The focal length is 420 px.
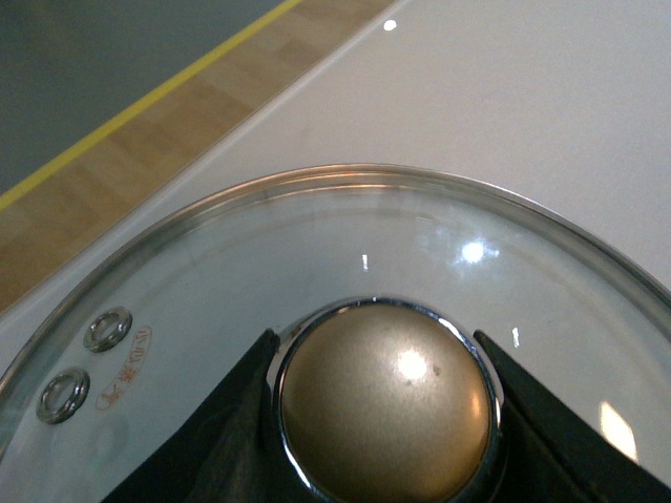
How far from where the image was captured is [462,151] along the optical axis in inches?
8.92

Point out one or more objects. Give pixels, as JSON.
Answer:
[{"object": "glass lid", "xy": [315, 252]}]

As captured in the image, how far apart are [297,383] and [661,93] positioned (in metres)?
0.28

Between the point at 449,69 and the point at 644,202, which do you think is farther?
the point at 449,69

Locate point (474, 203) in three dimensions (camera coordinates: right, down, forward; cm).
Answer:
(6.1, -2.1, 18.3)

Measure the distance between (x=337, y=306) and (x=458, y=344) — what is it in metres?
0.03

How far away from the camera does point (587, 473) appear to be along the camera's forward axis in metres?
0.06

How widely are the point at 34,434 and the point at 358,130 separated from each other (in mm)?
203

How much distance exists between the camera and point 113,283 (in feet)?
0.54

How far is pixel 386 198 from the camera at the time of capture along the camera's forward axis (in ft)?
0.61

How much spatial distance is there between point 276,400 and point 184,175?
0.18m

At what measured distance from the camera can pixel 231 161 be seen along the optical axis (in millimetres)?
232

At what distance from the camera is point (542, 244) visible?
0.17 metres

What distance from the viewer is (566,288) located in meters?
0.16

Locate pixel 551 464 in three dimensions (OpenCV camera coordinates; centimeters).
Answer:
(3.4, 3.3, 6.4)

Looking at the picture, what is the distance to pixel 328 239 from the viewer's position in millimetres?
178

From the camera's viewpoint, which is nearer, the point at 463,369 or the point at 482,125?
the point at 463,369

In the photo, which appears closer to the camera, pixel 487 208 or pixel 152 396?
pixel 152 396
